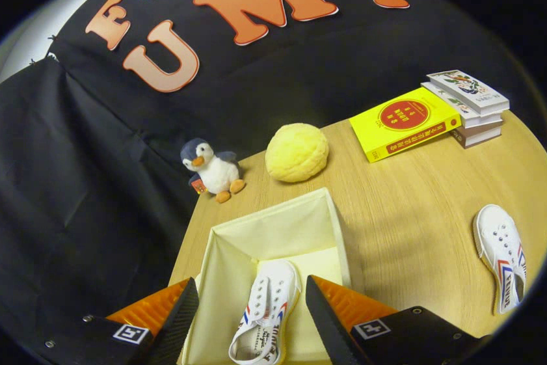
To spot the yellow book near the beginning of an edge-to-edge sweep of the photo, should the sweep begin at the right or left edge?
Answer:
right
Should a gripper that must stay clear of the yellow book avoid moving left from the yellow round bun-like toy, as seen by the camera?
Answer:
no
